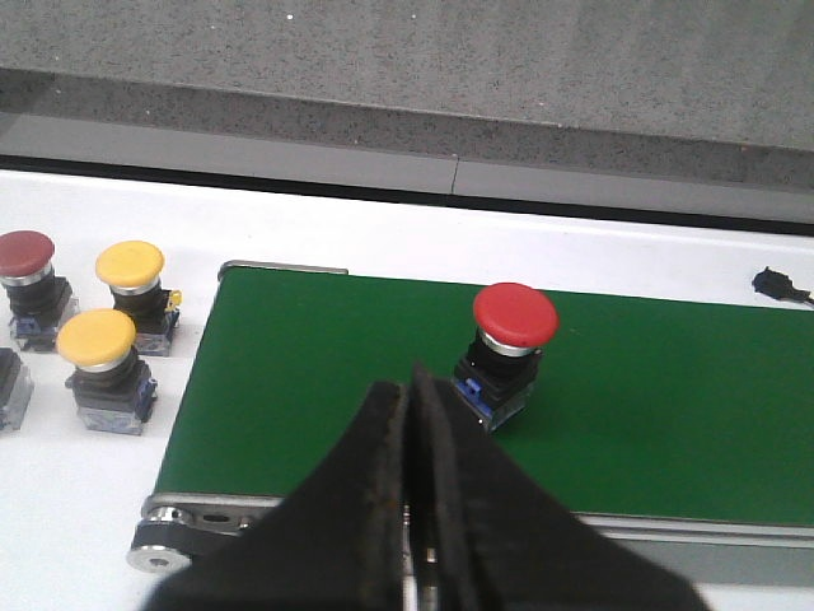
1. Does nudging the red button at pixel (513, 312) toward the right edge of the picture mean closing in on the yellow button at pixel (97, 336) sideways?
no
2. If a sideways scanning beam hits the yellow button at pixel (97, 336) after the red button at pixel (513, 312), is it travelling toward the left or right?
left
